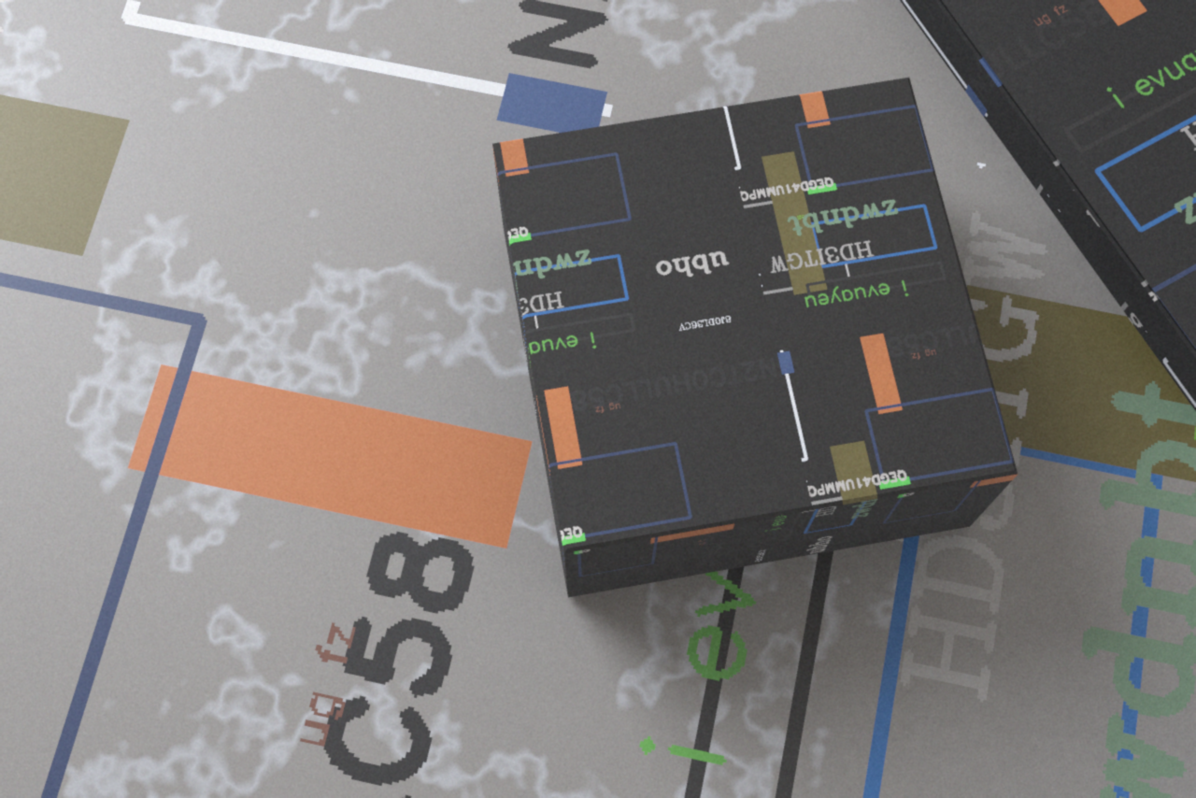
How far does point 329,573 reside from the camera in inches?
15.22

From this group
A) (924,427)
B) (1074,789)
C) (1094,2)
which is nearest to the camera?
(924,427)

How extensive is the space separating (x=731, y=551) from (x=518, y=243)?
86mm

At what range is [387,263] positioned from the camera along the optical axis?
0.413 metres

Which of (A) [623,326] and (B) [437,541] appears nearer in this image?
(A) [623,326]

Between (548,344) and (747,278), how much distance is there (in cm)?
4.8

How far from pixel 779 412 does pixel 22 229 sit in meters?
0.207

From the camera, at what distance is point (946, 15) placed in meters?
0.418

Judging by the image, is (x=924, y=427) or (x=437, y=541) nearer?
(x=924, y=427)

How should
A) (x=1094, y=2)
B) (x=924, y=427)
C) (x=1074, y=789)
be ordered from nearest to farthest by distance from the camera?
(x=924, y=427) < (x=1074, y=789) < (x=1094, y=2)

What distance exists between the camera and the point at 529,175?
0.367 metres

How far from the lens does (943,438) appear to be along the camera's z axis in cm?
34.7

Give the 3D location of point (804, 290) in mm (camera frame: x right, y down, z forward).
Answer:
(47, -24, 358)

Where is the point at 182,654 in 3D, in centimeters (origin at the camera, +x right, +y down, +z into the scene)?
(-9.9, 6.1, 38.0)

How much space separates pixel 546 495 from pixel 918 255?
107mm

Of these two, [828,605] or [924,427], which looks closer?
[924,427]

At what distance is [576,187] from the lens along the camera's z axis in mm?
366

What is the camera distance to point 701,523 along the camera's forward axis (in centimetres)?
34.1

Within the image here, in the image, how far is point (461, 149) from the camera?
423mm

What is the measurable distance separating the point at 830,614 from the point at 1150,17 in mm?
179

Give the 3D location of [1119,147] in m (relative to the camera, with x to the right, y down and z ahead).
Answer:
(0.133, -0.064, 0.405)

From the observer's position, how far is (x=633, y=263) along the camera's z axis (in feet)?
1.182

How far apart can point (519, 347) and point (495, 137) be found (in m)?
0.060
